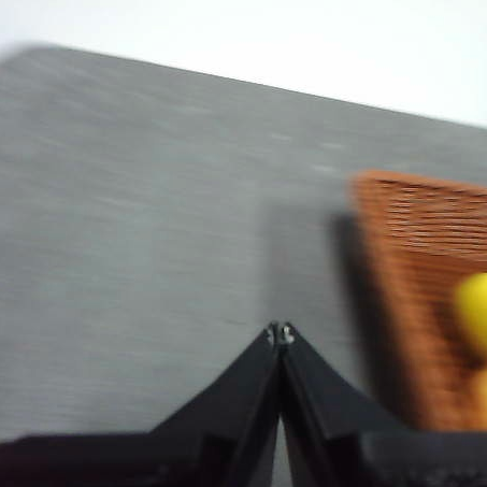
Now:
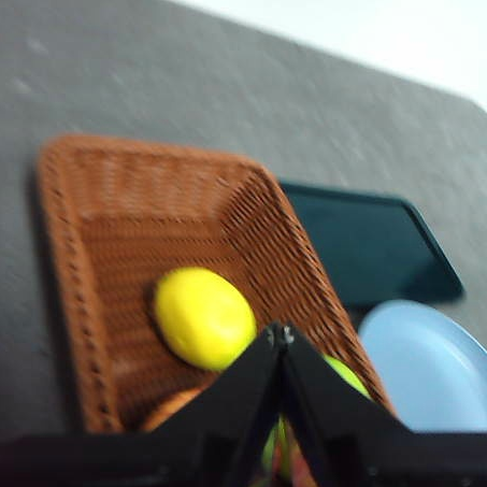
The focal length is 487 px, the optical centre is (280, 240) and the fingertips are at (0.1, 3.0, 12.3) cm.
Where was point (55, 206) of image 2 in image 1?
[369, 223]
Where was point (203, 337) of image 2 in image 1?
out of view
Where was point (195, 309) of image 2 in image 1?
out of view
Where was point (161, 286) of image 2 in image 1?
[465, 293]
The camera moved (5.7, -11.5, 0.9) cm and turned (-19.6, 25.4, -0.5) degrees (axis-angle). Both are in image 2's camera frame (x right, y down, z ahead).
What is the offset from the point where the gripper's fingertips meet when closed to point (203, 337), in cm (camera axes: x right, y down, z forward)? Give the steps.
In image 1: out of view, so can't triangulate
Depth: about 30.2 cm
Right of the camera = (x - centre x) * depth / focal length = (203 - 280) * 30.2 / 487 = -4.8 cm
Down from the camera = (y - centre y) * depth / focal length = (337 - 240) * 30.2 / 487 = 6.0 cm
Offset = (right, down, depth) - fingertips = (-4.8, 6.0, 30.2) - (0.1, 3.0, 12.3) = (-4.9, 3.0, 17.9) cm
Between the fingers? no
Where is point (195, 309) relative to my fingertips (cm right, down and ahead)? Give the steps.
In image 1: out of view, so can't triangulate
Depth: about 30.9 cm
Right of the camera = (x - centre x) * depth / focal length = (195 - 280) * 30.9 / 487 = -5.4 cm
Down from the camera = (y - centre y) * depth / focal length = (309 - 240) * 30.9 / 487 = 4.4 cm
Offset = (right, down, depth) - fingertips = (-5.4, 4.4, 30.9) - (0.1, 3.0, 12.3) = (-5.5, 1.4, 18.6) cm
Between the fingers? no
